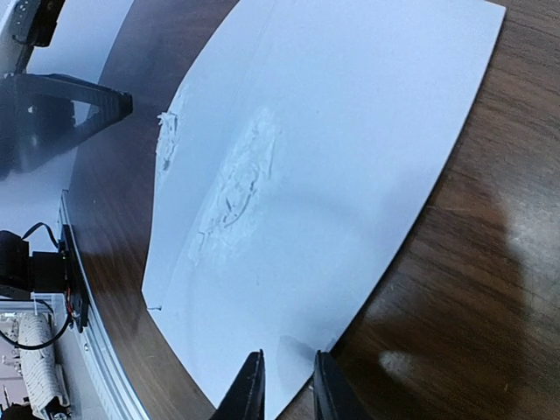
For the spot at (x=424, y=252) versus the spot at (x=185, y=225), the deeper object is the spot at (x=185, y=225).
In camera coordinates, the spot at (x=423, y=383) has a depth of 8.0cm.
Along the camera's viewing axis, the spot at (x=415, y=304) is 8.7cm out.
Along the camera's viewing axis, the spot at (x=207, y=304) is 14.5cm out.
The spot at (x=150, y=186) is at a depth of 20.8cm.
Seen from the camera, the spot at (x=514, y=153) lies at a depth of 7.1cm.
